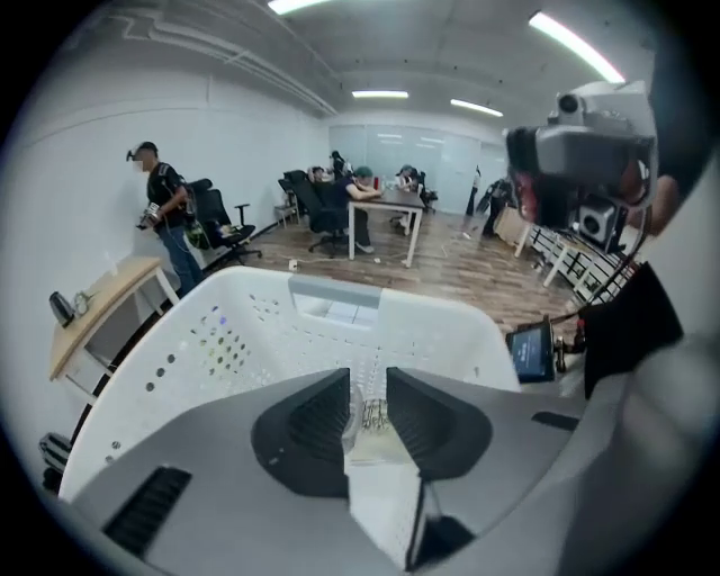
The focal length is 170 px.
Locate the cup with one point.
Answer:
[371, 415]

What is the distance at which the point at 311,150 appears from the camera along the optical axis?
142.20 inches

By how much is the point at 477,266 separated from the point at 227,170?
12.737 ft

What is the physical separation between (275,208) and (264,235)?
0.66m

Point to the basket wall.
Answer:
[225, 326]

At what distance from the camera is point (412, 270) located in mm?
2006

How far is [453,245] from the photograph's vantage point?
262.9 cm

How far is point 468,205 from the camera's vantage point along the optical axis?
436.9cm

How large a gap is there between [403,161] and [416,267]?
392.9 cm

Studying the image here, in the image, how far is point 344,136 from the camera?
13.033 ft

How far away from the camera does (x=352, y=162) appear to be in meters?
4.40

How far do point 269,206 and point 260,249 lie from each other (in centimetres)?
110.2

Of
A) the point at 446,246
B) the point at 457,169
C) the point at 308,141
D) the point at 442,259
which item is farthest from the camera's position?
the point at 457,169

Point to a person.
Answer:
[164,213]

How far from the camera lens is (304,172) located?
205.9 cm

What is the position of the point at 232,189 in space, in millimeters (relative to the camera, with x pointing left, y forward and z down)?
(1974, 1982, -1469)

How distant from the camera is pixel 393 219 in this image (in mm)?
3372

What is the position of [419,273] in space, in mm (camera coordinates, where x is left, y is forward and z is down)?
(-667, 1961, -151)

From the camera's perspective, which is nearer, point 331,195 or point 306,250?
point 331,195

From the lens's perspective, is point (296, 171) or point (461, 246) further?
point (461, 246)
